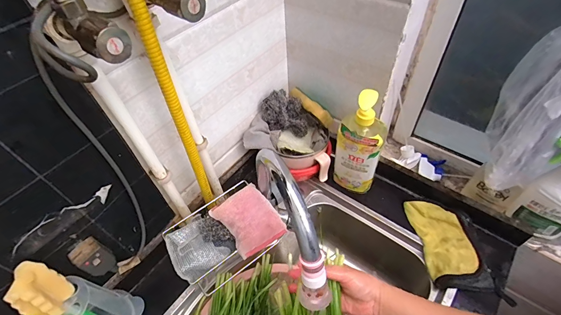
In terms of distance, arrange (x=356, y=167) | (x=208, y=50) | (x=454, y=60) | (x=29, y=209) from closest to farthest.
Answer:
(x=29, y=209) → (x=208, y=50) → (x=356, y=167) → (x=454, y=60)

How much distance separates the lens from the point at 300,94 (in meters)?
0.69

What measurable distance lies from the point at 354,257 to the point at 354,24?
1.850 ft

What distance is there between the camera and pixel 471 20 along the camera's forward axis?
880mm

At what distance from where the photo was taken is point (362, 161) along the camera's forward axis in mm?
630

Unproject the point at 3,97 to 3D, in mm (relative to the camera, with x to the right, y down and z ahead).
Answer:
(-297, -64, 319)

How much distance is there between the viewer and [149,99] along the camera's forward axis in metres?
0.47

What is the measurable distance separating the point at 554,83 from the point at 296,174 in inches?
18.77

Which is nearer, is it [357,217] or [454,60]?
[357,217]

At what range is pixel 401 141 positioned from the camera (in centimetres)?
79.4

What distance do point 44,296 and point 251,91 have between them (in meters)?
0.49

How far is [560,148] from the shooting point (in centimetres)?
49.8

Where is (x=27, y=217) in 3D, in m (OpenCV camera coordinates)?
(-0.337, 0.080, 0.398)

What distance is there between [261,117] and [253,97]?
0.05m

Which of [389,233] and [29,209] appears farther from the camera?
[389,233]

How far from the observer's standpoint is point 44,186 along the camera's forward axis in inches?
15.67

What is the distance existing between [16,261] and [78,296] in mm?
95

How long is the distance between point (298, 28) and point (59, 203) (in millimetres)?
532

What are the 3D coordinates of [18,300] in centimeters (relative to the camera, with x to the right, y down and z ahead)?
(-32.2, 17.5, 36.5)

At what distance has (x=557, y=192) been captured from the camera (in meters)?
0.55

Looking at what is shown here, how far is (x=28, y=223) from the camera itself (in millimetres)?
401

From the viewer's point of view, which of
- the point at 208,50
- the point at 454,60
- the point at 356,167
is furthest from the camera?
the point at 454,60

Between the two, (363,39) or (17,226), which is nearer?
(17,226)
